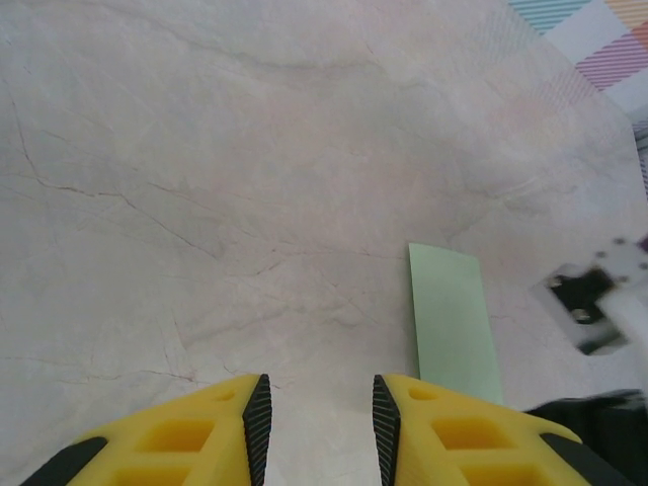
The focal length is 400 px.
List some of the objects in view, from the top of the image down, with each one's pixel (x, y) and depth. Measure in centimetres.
1. checkered cloth: [606, 41], 58.4 cm
2. green paper: [457, 352], 31.7 cm

